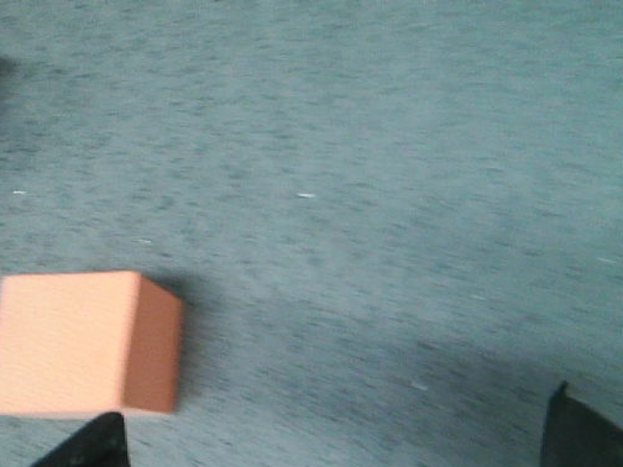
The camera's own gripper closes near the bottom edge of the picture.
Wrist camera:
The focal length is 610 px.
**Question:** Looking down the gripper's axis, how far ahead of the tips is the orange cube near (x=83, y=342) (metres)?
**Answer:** That'd be 0.131 metres.

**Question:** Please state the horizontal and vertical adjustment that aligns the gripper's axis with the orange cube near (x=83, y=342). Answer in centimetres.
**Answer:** The sideways and vertical offset from the gripper's axis to the orange cube near (x=83, y=342) is 10.5 centimetres left and 4.2 centimetres down.

